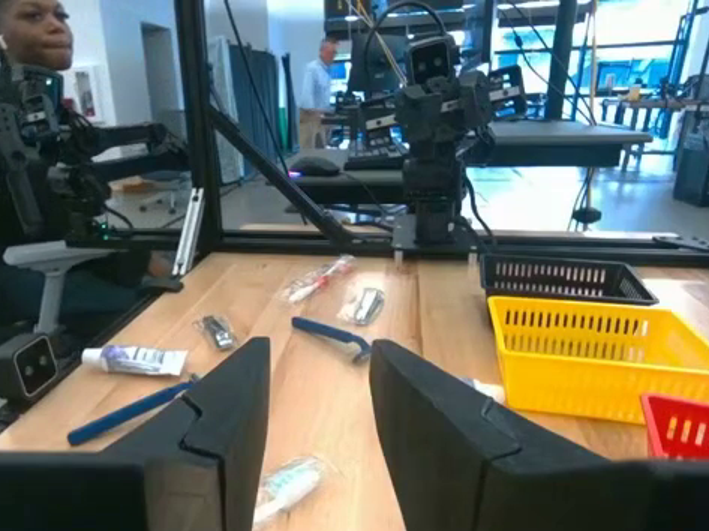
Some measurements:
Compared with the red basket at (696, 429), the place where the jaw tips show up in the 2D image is higher.
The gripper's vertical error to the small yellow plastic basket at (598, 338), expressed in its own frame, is 0.152 meters down.
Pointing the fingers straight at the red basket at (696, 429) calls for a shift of 0.249 meters right and 0.143 meters down.
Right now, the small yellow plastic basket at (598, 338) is 0.430 meters from the gripper tips.
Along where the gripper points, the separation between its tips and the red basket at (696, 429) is 0.155 meters.
